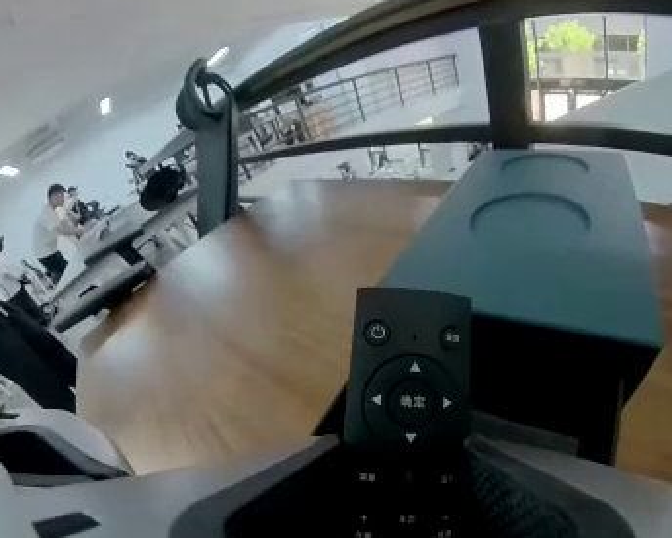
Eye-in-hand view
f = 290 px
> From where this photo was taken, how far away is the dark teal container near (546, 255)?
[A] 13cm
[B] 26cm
A
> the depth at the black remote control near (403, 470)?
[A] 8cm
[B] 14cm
A
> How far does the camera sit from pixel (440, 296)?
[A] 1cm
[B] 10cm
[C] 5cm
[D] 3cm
B
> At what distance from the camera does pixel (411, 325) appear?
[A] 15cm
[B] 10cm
B
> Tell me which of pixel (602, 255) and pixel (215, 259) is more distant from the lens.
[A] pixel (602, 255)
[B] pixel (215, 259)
B
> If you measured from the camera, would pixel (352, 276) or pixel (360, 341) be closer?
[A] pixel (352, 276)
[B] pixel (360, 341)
B
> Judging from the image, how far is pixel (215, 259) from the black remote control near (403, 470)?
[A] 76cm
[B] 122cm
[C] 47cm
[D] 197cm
C
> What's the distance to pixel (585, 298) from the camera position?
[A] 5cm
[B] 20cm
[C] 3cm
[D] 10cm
D
